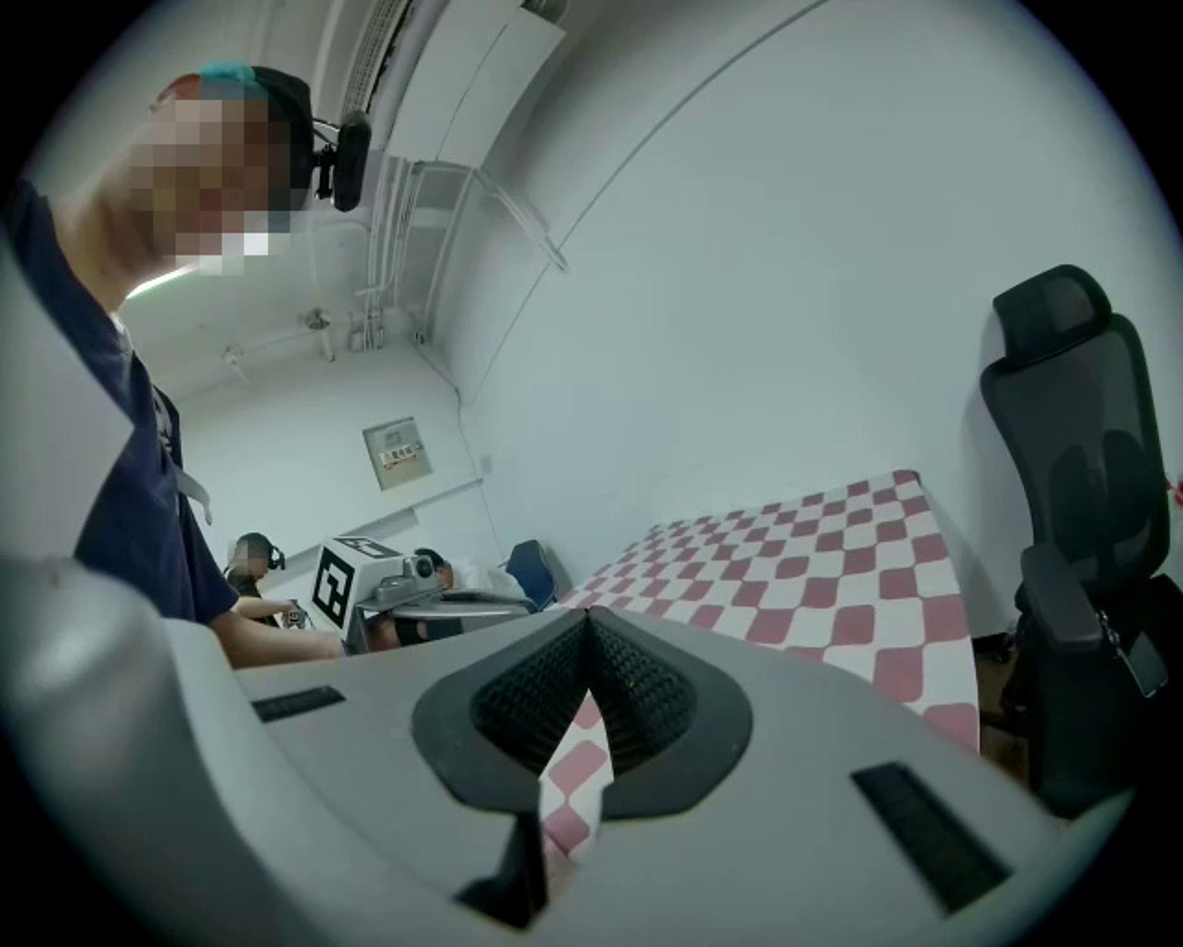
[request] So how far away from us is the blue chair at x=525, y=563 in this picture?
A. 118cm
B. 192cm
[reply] B. 192cm
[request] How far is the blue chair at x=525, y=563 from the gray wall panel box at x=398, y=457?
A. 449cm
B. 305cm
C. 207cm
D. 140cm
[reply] D. 140cm
